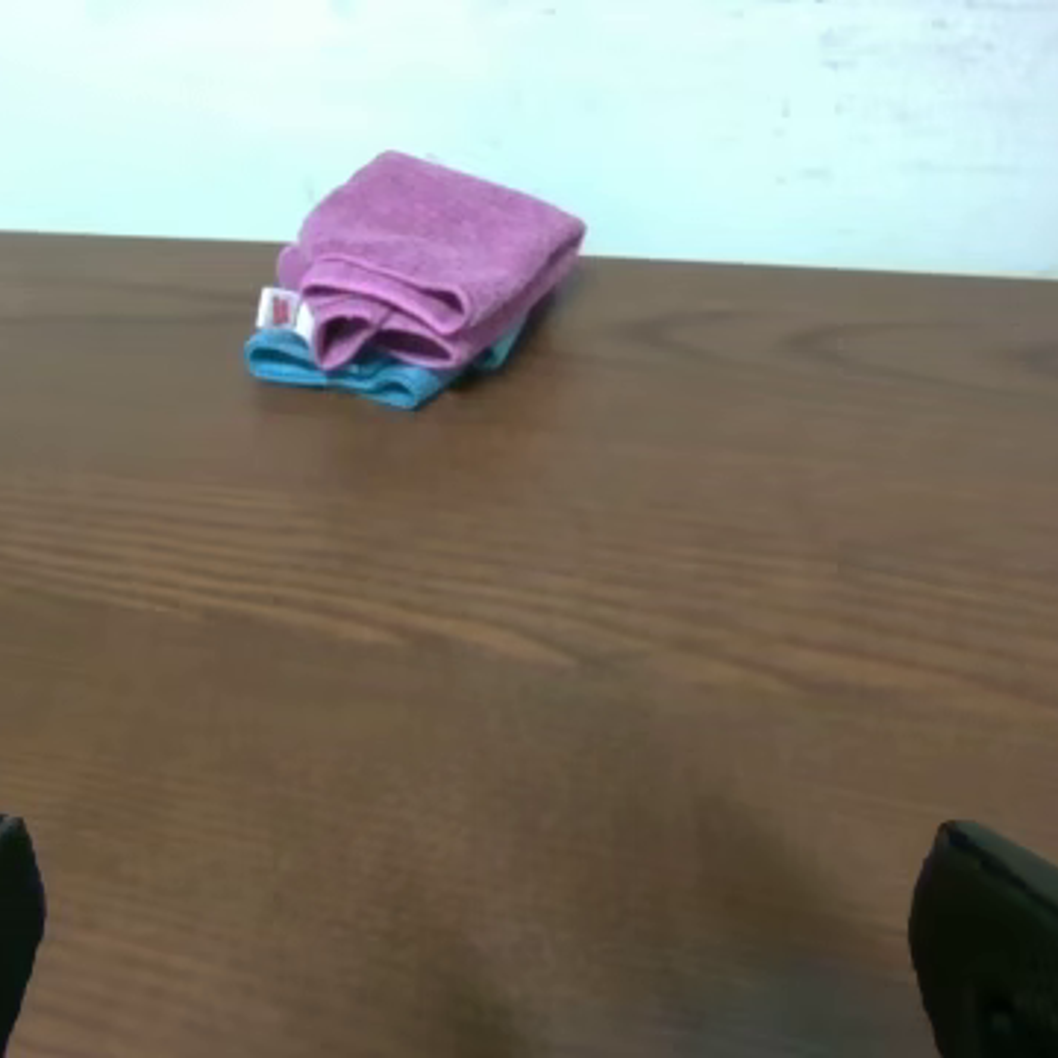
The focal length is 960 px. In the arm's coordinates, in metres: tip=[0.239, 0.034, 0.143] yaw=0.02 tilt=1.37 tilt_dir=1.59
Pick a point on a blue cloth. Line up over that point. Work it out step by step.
Blue cloth: at (386, 380)
Spot straight below the gripper: below the image
Error right in the image ~ -0.042 m
Error up in the image ~ 0.356 m
Image right, in the arm's axes = (cos(yaw), sin(yaw)) = (cos(0.02), sin(0.02)) = (1.000, 0.020)
Image up, in the arm's axes = (-sin(yaw), cos(yaw)) = (-0.020, 1.000)
Move = error right * image right + error up * image up = -0.042 * (1.000, 0.020) + 0.356 * (-0.020, 1.000) = (-0.049, 0.355) m
New position = tip + move = (0.239, 0.034) + (-0.049, 0.355) = (0.190, 0.389) m
Distance to move = sqrt((-0.049)**2 + 0.355**2) = 0.358 m
Already lined up (within 0.02 m)? 0.358 >= 0.02, so no
